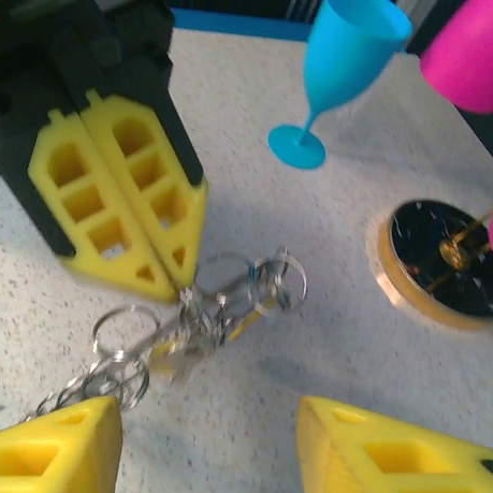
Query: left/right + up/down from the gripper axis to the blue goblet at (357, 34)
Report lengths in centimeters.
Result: 12.8 right, 8.9 up
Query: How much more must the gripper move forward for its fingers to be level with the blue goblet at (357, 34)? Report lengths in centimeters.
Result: 33.5
